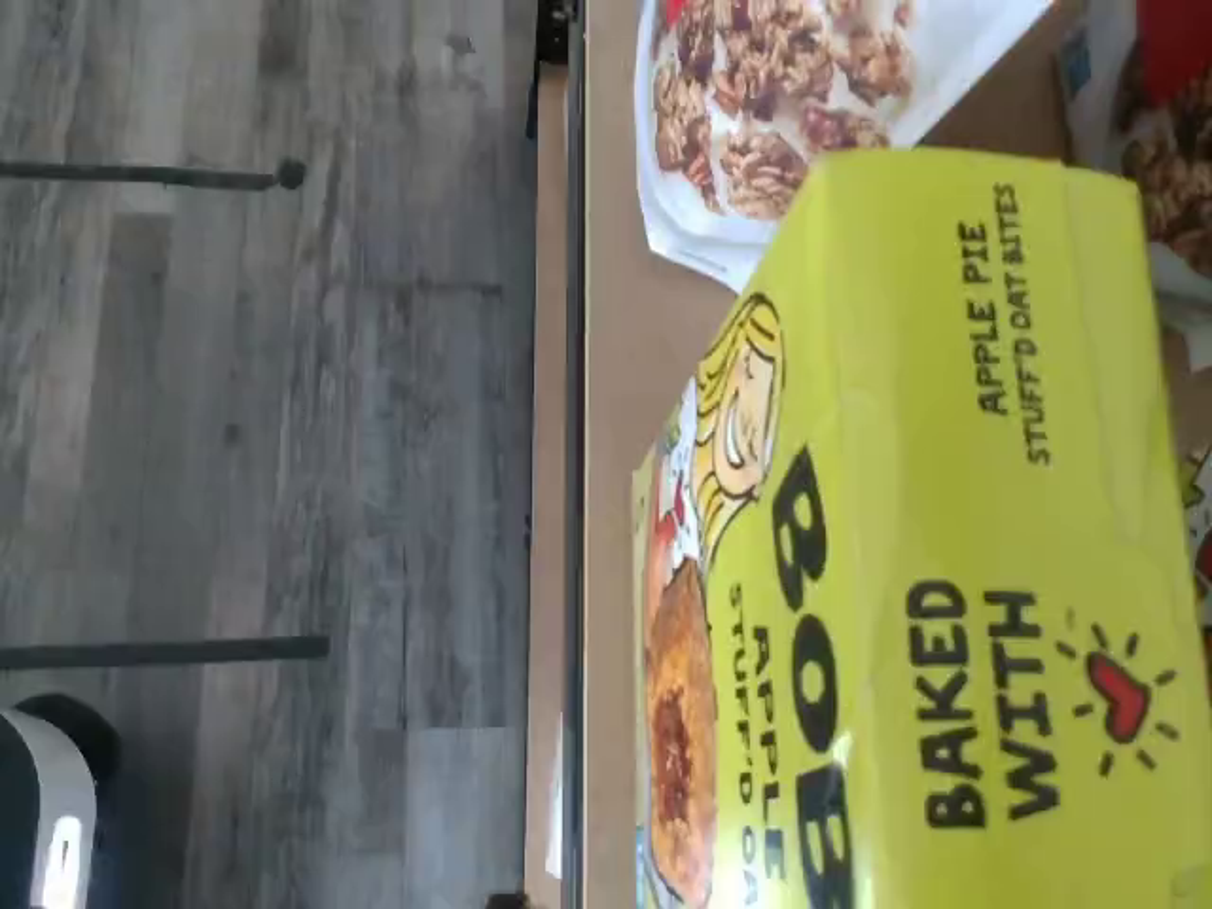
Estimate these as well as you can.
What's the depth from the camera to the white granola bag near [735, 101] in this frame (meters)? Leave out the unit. 0.261
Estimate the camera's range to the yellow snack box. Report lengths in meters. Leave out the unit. 0.141
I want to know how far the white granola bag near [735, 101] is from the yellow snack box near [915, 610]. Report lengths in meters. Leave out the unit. 0.158
